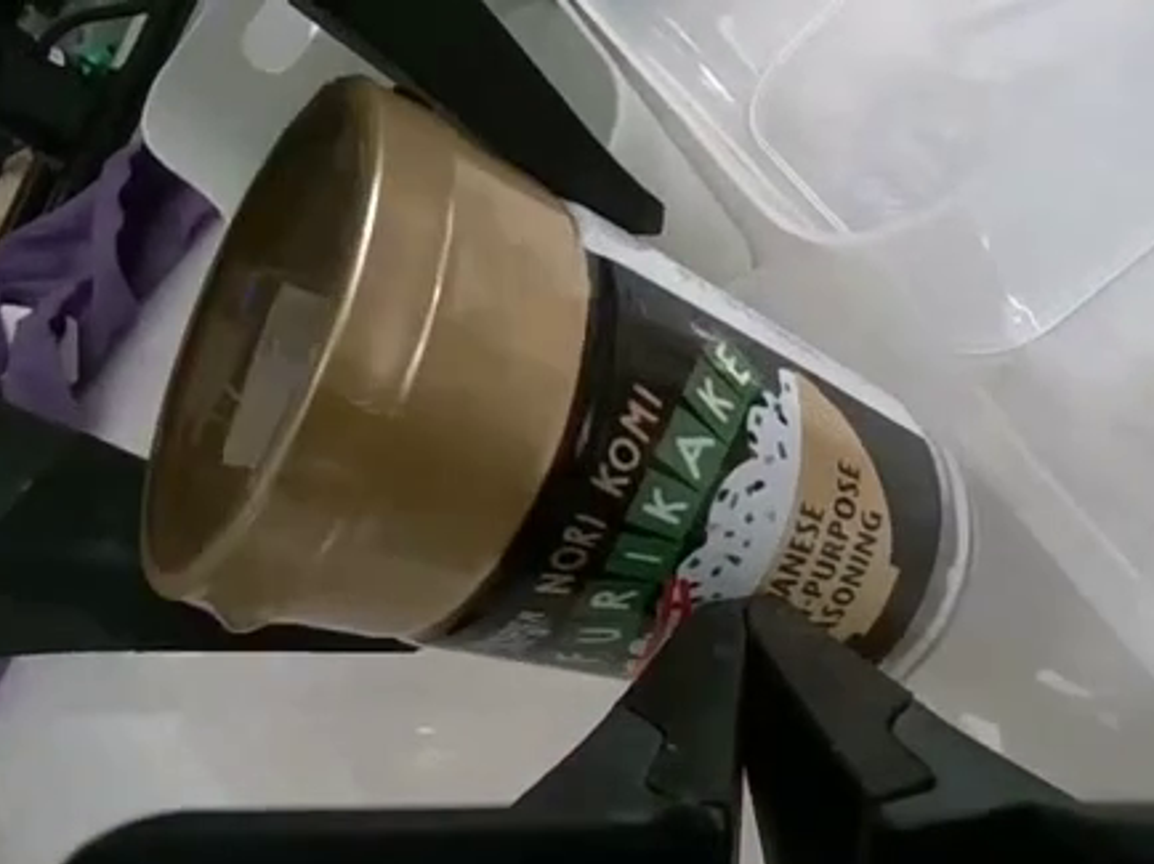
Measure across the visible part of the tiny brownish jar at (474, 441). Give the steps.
Actual size: about 11.1 cm
Edges: (199, 304), (905, 657)
Size in pixels = sqrt((905 - 199)^2 + (657 - 304)^2) = 789 px
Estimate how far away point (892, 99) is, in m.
0.23
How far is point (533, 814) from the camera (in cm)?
3.7
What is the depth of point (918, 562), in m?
0.13
